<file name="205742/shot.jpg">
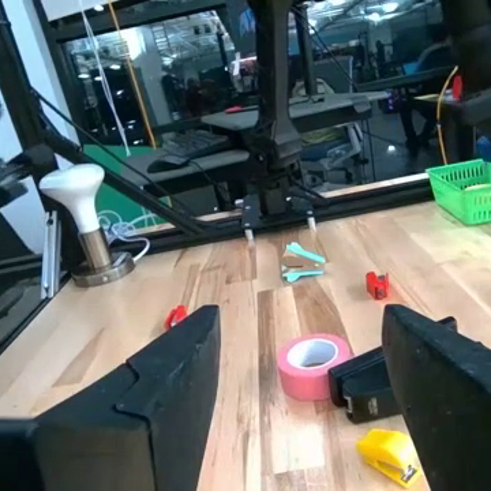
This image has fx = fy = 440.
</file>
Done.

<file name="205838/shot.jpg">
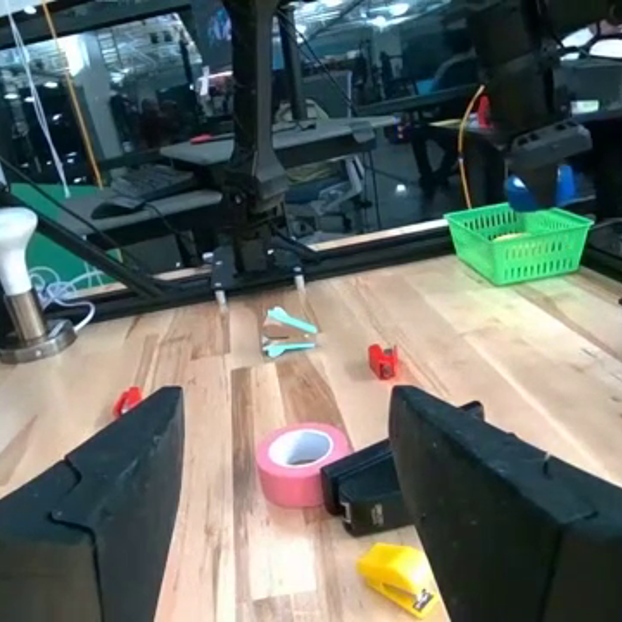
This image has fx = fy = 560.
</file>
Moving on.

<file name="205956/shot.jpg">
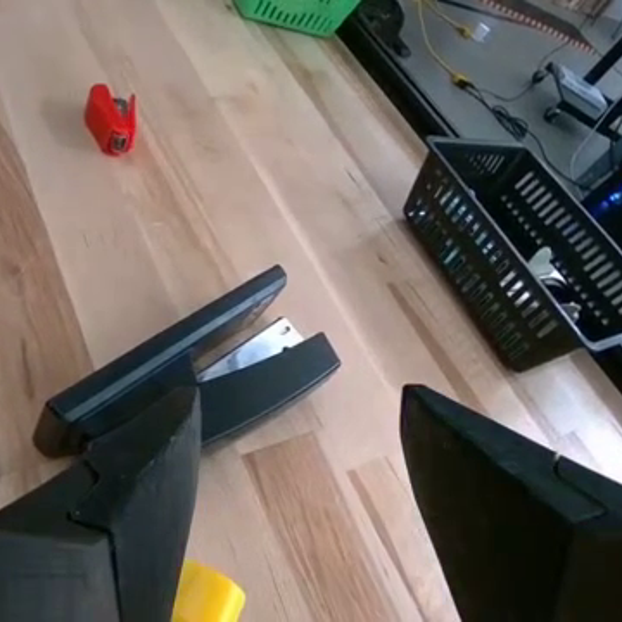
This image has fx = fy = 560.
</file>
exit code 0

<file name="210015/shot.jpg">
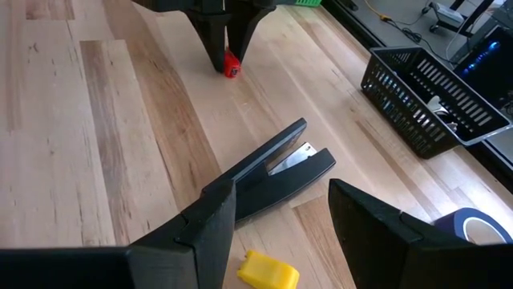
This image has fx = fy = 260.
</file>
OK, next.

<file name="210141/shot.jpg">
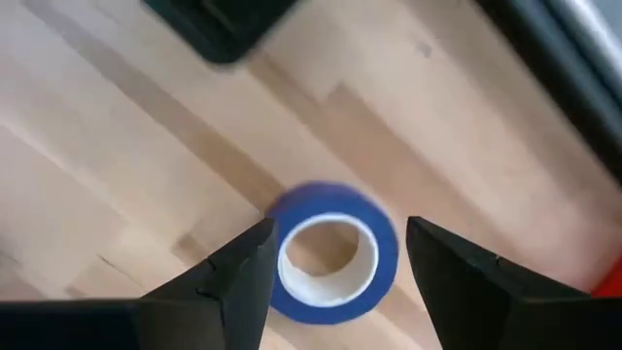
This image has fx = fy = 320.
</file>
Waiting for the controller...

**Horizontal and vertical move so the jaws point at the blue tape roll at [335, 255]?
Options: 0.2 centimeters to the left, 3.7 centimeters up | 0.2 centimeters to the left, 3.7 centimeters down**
0.2 centimeters to the left, 3.7 centimeters down

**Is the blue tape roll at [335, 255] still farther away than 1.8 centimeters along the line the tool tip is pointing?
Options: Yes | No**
Yes

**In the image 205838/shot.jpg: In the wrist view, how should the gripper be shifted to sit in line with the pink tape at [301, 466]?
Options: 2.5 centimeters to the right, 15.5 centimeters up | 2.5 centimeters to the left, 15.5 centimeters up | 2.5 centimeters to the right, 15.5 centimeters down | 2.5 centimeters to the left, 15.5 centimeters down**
2.5 centimeters to the right, 15.5 centimeters down

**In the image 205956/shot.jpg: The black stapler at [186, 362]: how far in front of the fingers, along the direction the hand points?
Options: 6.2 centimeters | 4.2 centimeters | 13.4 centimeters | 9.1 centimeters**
9.1 centimeters

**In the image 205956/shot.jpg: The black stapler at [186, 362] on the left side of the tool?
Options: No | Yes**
Yes

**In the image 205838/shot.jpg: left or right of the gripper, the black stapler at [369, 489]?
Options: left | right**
right

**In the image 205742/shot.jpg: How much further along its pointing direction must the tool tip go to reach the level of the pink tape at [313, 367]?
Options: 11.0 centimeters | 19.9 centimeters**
19.9 centimeters

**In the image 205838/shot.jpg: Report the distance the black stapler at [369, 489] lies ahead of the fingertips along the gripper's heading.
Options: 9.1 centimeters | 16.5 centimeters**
16.5 centimeters

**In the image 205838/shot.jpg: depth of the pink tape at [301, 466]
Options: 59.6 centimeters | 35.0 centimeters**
35.0 centimeters

